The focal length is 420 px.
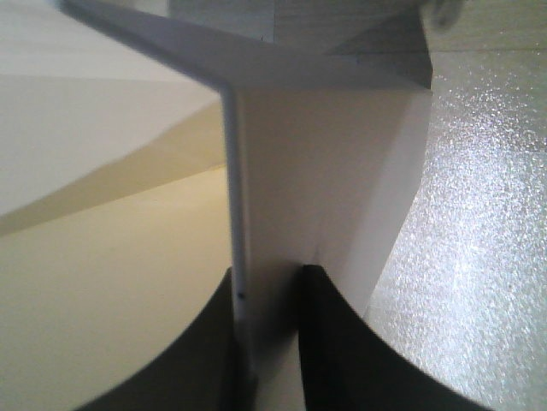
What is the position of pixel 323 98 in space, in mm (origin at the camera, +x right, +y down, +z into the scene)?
(11, -22, 99)

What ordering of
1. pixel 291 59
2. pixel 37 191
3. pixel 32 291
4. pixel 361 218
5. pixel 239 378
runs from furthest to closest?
1. pixel 37 191
2. pixel 32 291
3. pixel 361 218
4. pixel 291 59
5. pixel 239 378

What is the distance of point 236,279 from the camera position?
87 mm

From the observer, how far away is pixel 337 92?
0.346 feet

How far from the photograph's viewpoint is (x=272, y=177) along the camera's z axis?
0.291ft

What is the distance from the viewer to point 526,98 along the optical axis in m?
0.513

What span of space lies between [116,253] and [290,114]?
29.6cm

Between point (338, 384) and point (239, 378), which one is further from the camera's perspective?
point (239, 378)

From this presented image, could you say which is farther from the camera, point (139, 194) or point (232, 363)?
point (139, 194)

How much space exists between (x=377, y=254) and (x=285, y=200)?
244mm

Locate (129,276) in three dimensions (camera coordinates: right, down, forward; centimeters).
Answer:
(-10.9, 6.4, 31.5)

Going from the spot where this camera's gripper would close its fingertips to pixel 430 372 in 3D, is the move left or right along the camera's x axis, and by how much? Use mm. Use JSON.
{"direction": "right", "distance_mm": 320}

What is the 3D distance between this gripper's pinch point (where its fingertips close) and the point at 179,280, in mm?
208

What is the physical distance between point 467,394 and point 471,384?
0.373m

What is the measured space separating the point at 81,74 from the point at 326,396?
338mm

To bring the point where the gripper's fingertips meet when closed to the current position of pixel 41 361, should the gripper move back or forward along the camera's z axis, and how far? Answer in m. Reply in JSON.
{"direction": "forward", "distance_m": 0.106}

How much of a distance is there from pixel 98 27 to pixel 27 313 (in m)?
0.228

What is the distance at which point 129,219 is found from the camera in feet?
1.260

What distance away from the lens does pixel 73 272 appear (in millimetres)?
311

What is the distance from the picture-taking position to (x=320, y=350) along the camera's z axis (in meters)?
0.083

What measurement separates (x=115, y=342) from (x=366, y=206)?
0.165 m

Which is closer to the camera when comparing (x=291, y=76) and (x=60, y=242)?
(x=291, y=76)

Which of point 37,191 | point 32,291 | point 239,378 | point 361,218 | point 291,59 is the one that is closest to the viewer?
point 239,378

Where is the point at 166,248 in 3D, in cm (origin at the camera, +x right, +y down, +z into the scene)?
(-9.3, 4.9, 35.5)

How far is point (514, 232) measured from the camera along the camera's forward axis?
0.526 m

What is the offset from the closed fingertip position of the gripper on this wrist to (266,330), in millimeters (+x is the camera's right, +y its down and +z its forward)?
(-3, 2, -23)

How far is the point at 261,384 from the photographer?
10.0 cm
